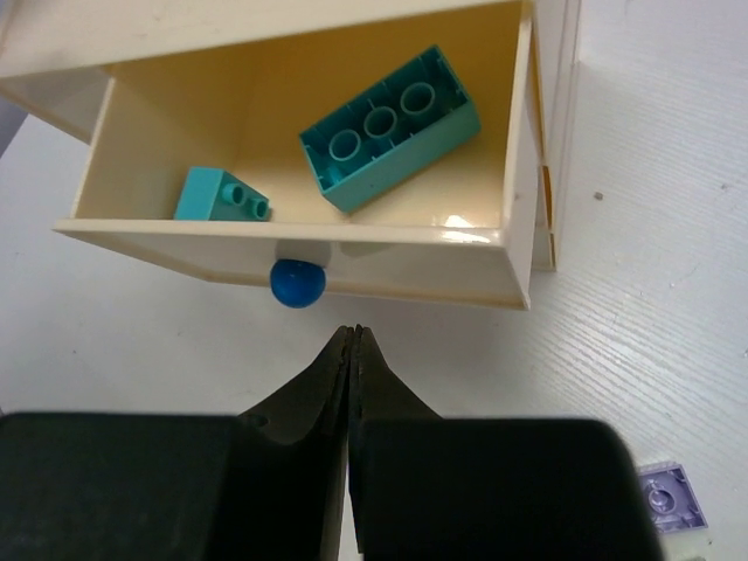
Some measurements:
Which way does the small teal brick at [222, 195] travel if it's shoved outward, away from the photo's middle, right or left?
Left.

Would moving the small teal brick at [222, 195] leftward in the camera view bring it horizontally closer to the long teal brick at [389, 129]?
No.

